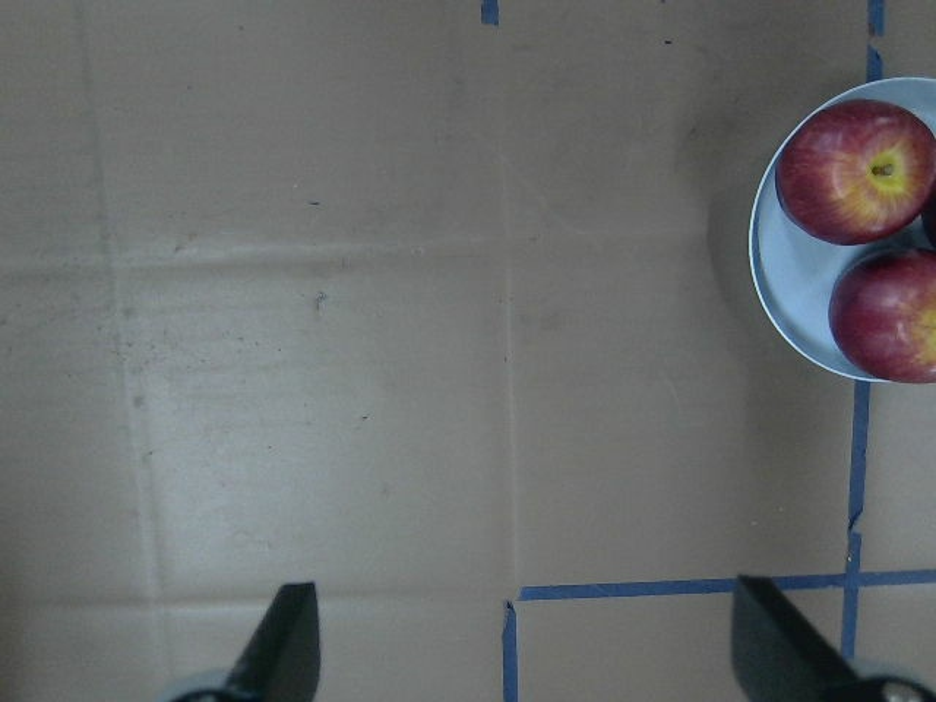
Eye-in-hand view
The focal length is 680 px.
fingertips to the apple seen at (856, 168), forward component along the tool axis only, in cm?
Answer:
21.2
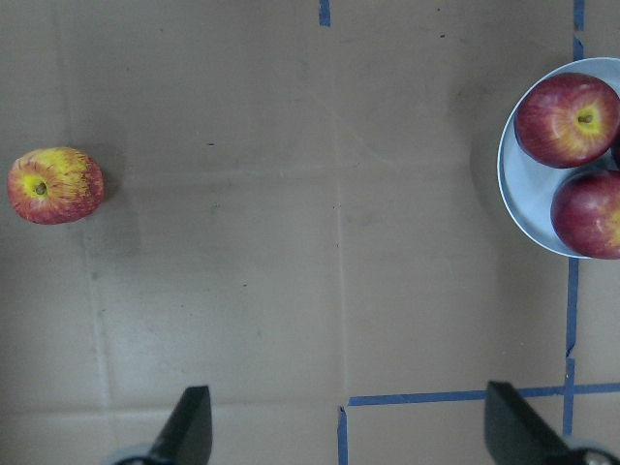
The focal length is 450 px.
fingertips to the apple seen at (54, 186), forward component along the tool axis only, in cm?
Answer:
21.8
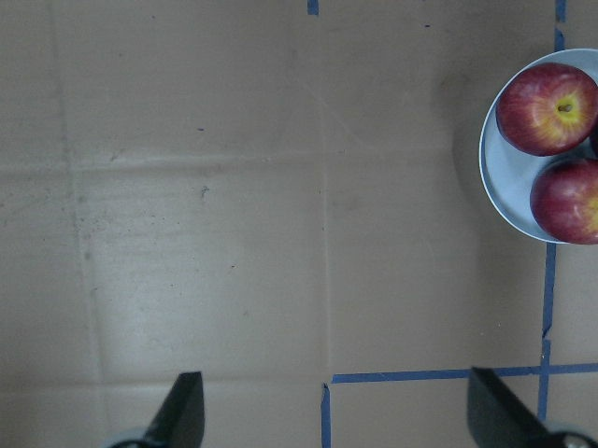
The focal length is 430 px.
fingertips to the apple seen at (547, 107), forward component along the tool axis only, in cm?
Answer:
21.0
